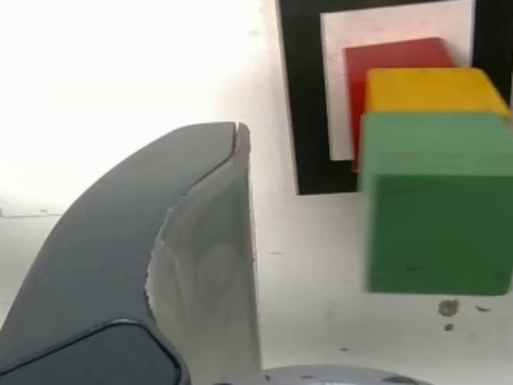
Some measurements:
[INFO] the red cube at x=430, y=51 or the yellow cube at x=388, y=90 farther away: red cube
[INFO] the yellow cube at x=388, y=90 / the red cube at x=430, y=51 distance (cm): 5
